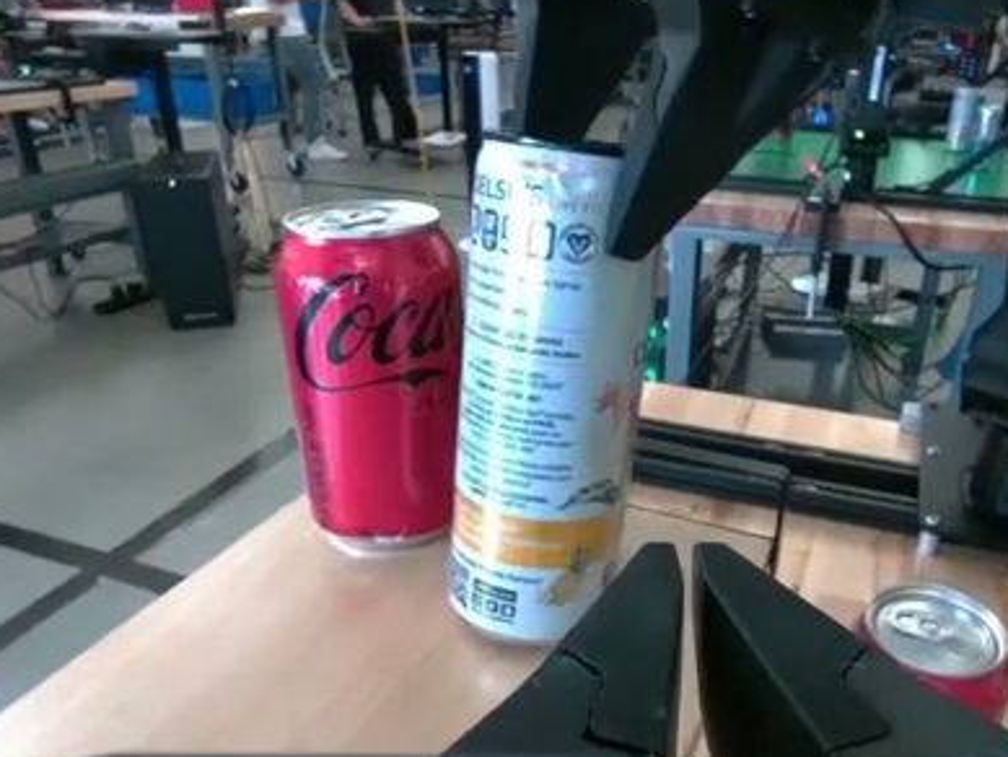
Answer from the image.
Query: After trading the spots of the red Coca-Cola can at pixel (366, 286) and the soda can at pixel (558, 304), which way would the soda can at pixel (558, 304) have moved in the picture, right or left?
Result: left
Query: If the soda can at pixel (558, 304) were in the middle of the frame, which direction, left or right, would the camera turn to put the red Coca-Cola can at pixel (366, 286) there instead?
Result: left
